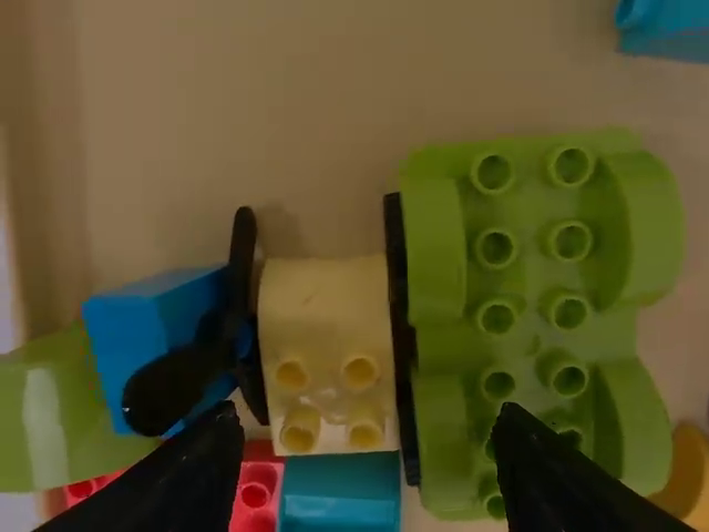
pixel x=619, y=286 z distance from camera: 4 in
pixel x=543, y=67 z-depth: 4 in
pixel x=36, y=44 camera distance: 4 in
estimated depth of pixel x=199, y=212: 5 in
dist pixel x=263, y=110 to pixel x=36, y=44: 2 in
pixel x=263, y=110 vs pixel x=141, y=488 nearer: Pixel x=141, y=488
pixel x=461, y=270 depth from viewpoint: 4 in
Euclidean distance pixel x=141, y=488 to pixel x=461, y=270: 3 in
